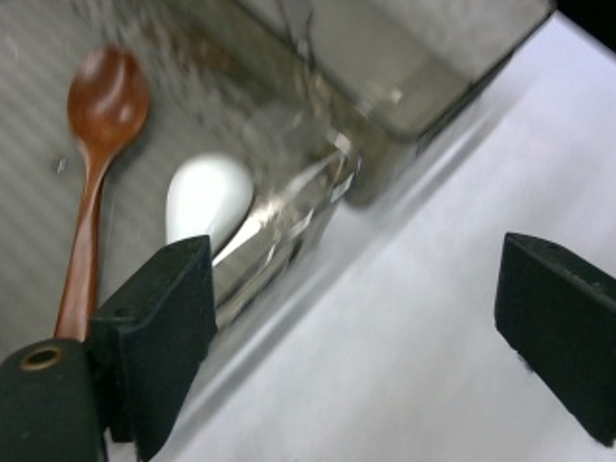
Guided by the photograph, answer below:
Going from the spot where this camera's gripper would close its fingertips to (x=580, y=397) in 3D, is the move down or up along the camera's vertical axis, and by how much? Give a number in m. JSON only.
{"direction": "down", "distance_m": 0.023}

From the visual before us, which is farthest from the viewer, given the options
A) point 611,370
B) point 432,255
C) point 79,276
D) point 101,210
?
point 432,255

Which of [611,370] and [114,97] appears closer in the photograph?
[611,370]

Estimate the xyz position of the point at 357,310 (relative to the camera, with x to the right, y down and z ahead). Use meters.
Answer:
(0.027, 0.044, 0.230)

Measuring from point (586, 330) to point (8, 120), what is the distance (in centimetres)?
28.0

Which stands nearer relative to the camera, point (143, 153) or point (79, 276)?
point (79, 276)

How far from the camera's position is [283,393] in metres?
0.21

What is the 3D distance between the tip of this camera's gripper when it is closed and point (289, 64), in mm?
120

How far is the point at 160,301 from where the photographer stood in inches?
2.81

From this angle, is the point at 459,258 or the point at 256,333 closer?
the point at 256,333

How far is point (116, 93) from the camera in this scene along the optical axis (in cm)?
22.6

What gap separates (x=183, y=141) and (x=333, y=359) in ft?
0.49

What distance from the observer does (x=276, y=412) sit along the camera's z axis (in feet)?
0.67

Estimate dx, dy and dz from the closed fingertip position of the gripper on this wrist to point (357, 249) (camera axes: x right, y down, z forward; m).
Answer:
(0.015, 0.003, 0.131)

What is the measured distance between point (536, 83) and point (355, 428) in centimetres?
29.0

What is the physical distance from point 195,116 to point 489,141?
0.659 feet

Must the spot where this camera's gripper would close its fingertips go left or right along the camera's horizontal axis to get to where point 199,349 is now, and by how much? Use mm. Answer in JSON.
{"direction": "left", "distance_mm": 37}

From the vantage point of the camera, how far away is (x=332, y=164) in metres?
0.18

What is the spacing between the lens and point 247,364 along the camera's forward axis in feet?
0.69

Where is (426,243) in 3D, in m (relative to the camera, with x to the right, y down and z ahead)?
(0.072, 0.008, 0.253)

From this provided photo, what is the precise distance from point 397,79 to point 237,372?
0.22 meters

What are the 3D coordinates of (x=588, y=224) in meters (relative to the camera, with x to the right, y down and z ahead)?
(0.194, -0.005, 0.280)

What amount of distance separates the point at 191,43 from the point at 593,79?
318 millimetres

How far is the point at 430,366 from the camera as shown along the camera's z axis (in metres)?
0.23

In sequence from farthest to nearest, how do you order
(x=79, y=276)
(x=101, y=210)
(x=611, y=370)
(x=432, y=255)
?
(x=432, y=255) → (x=101, y=210) → (x=79, y=276) → (x=611, y=370)

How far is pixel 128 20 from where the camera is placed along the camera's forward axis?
264 millimetres

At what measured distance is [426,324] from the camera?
0.23 m
